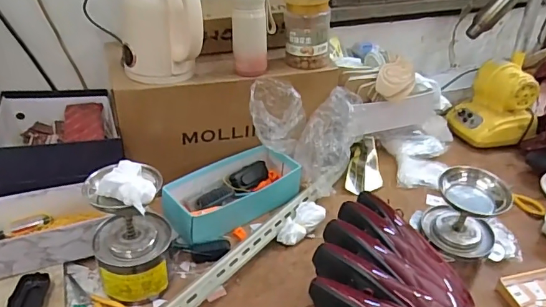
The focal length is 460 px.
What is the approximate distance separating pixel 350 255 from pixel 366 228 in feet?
0.208

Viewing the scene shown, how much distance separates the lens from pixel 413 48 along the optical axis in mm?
1468

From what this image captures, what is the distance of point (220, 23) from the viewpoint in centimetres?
106.1

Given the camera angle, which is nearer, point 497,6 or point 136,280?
point 136,280

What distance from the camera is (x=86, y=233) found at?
859 millimetres

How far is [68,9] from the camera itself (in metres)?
1.038

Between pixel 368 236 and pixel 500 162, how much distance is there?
2.560ft

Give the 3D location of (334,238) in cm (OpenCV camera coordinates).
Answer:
(9.1, 12.7, 68.8)

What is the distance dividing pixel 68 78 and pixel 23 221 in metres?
0.385

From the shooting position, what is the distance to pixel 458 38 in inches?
58.21

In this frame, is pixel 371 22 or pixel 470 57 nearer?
pixel 371 22

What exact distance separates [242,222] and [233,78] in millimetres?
315

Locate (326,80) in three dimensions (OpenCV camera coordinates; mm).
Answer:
(122, -168, 1063)

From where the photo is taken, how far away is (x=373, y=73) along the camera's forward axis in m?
1.109

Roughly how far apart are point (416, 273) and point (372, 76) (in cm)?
59.2

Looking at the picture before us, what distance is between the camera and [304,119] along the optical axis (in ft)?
3.548

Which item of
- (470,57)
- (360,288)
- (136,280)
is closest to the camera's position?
(360,288)

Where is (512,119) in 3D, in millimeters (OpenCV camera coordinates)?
(664, -93, 1292)

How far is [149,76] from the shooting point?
957mm

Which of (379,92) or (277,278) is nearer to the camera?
(277,278)

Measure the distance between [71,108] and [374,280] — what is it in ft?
2.791

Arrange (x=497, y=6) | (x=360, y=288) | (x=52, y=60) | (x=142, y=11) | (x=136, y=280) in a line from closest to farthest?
(x=360, y=288), (x=136, y=280), (x=142, y=11), (x=52, y=60), (x=497, y=6)

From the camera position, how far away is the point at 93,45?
3.661 feet
